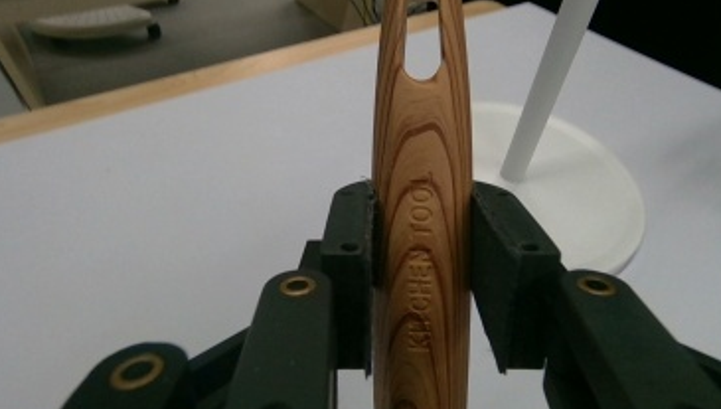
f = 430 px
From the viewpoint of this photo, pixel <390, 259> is 3.7 in away.
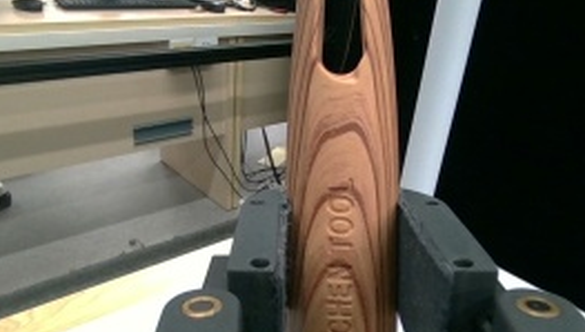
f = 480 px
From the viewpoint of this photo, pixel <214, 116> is 66.8 in away.
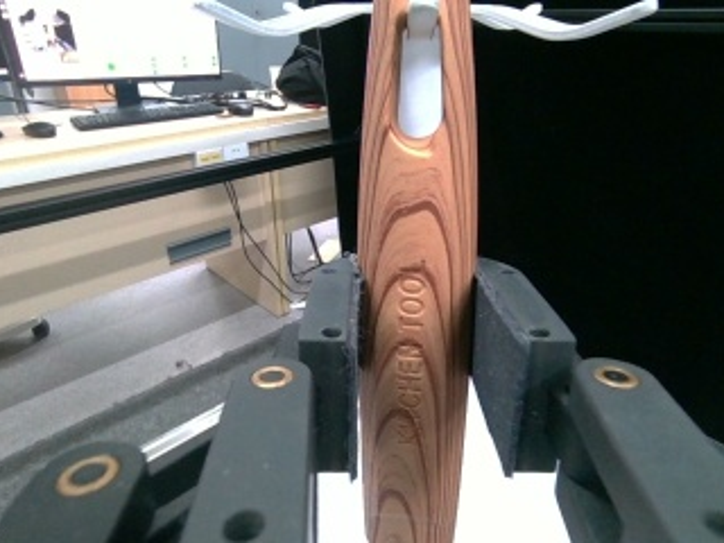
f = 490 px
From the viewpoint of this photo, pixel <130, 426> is 53.8 in away.
